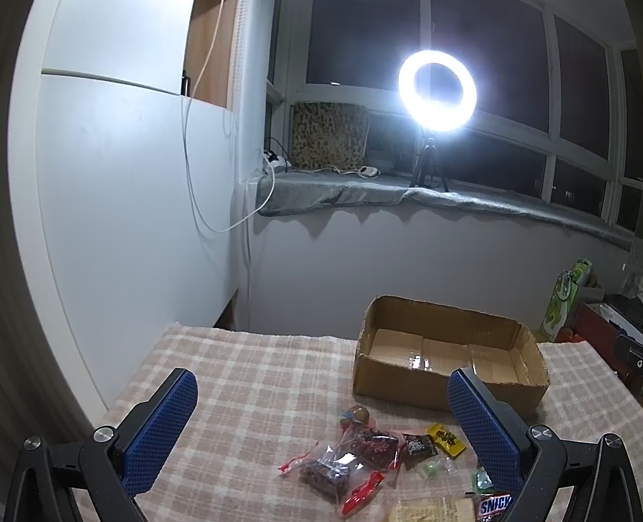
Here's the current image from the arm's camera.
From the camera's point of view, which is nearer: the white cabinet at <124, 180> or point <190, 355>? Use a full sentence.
Comparing how far the white cabinet at <124, 180> and point <190, 355> are from the camera, the nearer is the white cabinet at <124, 180>.
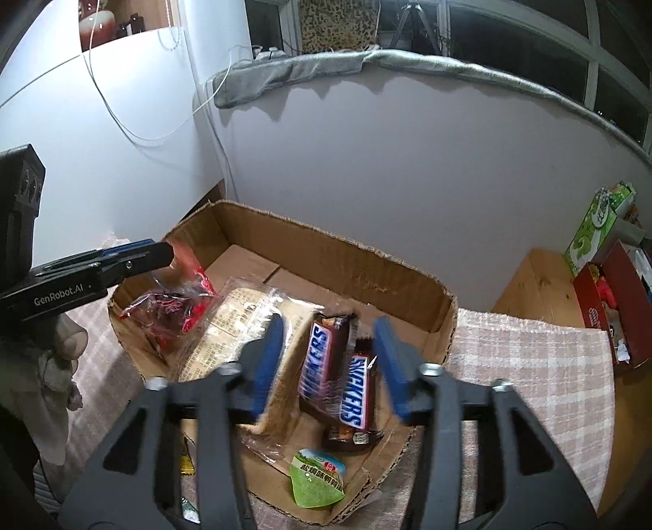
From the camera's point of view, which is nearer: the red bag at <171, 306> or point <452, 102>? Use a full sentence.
Comparing how far the red bag at <171, 306> and point <452, 102> are from the camera, the nearer is the red bag at <171, 306>.
